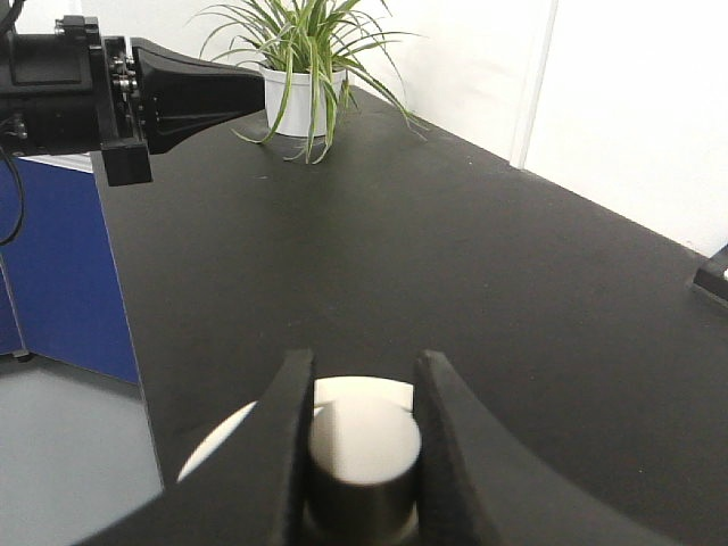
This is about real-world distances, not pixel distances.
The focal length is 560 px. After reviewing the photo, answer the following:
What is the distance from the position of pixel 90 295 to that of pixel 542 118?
1.131 m

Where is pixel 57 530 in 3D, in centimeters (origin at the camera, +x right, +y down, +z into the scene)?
(-64.3, 57.7, 118.3)

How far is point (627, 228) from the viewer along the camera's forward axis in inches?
33.72

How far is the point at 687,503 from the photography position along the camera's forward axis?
0.416 meters

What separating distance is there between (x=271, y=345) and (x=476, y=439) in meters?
0.485

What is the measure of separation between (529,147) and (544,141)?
0.038 metres

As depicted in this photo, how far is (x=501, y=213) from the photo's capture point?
34.49 inches

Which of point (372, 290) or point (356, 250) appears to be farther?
point (356, 250)

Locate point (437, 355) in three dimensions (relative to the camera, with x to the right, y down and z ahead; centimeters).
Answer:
(7.5, 9.8, 55.4)

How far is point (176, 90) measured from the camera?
0.319 m

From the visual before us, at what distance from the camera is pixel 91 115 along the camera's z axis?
29.5cm

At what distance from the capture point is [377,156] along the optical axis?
1076 millimetres

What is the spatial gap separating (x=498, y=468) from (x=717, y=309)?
2.336ft

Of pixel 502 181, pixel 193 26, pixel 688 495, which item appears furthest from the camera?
pixel 193 26

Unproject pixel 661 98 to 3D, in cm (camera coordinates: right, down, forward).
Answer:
(43.1, -23.0, 80.4)

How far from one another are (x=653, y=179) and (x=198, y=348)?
2.297 feet

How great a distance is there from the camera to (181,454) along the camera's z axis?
0.431 metres

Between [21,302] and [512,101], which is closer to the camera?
[512,101]

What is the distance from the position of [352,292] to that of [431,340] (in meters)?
0.119

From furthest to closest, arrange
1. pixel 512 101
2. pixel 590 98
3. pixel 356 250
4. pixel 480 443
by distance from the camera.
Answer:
pixel 512 101, pixel 590 98, pixel 356 250, pixel 480 443

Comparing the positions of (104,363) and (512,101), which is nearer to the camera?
(512,101)

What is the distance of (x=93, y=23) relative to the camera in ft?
0.963

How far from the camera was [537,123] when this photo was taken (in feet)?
3.390
